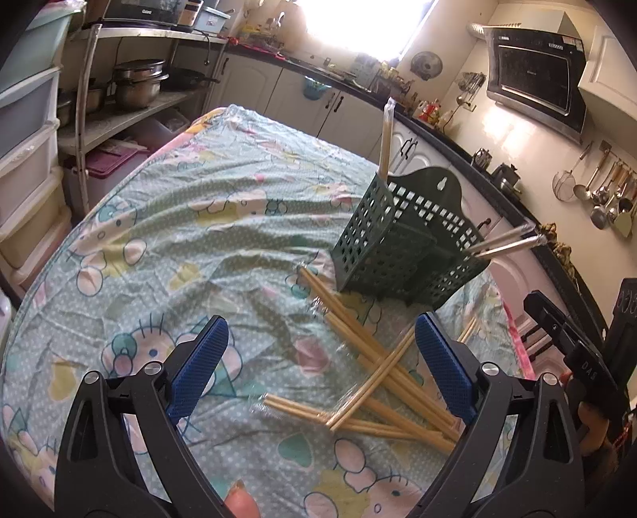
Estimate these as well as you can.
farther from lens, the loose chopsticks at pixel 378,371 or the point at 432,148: point at 432,148
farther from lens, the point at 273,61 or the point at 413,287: point at 273,61
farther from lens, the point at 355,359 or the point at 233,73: point at 233,73
